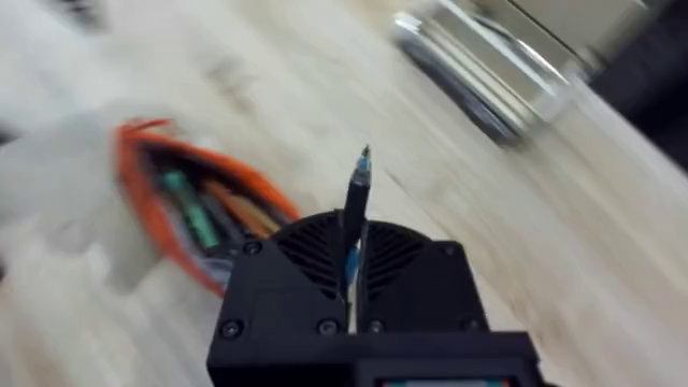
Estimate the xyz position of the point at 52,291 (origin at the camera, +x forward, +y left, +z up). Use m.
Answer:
(0.380, 0.288, -0.101)

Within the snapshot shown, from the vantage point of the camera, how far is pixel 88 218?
409 millimetres

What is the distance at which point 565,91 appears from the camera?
44.8cm

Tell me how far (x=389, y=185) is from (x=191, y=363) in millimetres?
276

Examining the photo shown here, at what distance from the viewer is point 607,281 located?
454 millimetres

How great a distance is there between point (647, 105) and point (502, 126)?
56.09 inches

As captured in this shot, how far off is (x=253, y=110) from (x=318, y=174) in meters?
0.12

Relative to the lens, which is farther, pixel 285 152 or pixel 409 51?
pixel 409 51

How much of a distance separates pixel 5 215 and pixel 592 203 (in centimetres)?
65.9

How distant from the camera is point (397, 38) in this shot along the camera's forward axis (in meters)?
0.55

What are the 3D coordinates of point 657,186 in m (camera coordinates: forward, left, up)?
(0.509, -0.400, 0.002)

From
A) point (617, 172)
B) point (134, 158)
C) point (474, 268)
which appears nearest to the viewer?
point (134, 158)

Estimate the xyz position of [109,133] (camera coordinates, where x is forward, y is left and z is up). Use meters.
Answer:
(0.445, 0.272, 0.061)

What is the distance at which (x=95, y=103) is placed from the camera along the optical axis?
0.46m

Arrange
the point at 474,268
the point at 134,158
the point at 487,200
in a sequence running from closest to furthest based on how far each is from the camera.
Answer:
the point at 134,158, the point at 474,268, the point at 487,200

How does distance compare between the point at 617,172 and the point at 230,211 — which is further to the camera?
the point at 617,172

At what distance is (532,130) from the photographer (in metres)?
0.51

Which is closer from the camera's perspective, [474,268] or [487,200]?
[474,268]

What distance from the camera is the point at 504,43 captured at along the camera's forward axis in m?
0.51

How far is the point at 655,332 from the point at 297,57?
1.747 ft

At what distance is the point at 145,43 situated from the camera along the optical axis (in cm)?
49.3

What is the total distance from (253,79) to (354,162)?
0.17 m

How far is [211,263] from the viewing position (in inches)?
13.88
